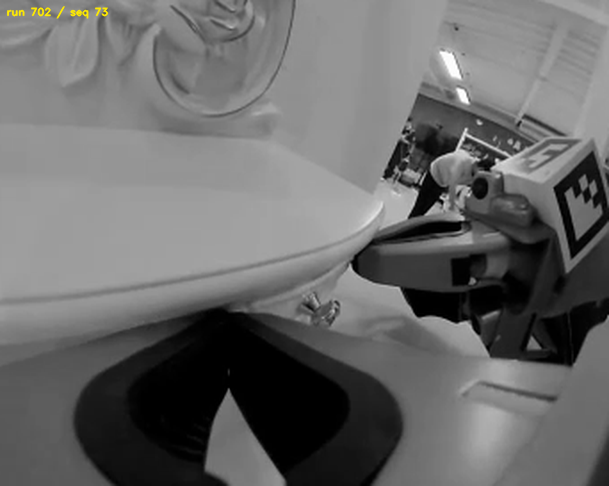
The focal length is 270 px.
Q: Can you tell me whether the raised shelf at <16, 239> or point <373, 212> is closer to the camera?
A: the raised shelf at <16, 239>
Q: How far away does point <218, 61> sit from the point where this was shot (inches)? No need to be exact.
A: 6 inches
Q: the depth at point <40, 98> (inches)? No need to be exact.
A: 3 inches
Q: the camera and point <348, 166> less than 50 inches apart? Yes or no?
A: yes
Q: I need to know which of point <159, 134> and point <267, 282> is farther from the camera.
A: point <159, 134>
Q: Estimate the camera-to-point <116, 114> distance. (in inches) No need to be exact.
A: 5 inches
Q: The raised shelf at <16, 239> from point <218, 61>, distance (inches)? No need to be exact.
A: 7 inches
